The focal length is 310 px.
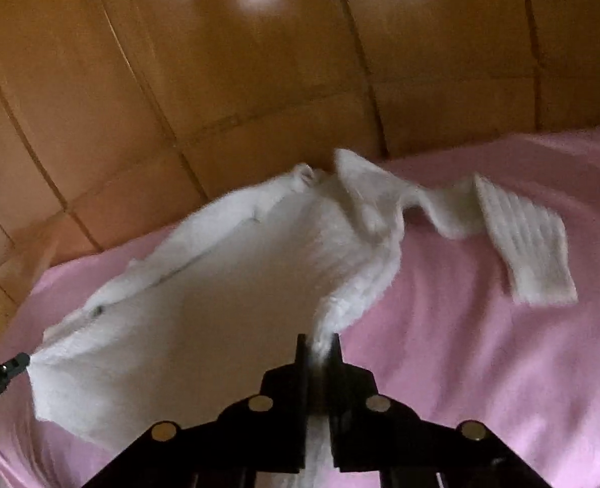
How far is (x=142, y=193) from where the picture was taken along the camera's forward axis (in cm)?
60.7

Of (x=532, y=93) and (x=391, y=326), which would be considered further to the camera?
(x=532, y=93)

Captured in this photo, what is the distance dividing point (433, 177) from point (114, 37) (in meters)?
0.624

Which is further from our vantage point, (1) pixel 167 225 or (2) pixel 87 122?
(1) pixel 167 225

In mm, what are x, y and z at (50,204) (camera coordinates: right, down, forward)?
(-649, -118, 607)

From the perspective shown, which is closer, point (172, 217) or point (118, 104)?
point (118, 104)

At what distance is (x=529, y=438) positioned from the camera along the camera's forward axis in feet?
0.502

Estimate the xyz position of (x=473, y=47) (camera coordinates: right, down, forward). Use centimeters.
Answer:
(29.4, -35.3, 39.9)

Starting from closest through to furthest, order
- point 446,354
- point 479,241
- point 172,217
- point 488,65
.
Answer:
point 446,354
point 479,241
point 488,65
point 172,217

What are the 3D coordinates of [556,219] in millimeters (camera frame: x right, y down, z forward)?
(295, -35, 268)

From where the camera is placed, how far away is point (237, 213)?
461mm

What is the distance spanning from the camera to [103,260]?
0.651 metres

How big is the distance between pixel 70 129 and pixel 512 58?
2.902 ft

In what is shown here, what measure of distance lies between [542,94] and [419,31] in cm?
28.8

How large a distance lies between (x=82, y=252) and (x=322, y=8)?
2.664 ft

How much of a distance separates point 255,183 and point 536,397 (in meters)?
0.560

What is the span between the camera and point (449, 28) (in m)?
0.386

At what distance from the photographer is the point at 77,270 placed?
0.671m

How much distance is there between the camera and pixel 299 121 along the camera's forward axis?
20.46 inches

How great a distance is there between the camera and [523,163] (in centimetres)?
41.3

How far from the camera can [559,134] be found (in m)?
0.447

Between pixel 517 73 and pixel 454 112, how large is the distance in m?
0.165

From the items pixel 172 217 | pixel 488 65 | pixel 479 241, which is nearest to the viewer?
pixel 479 241
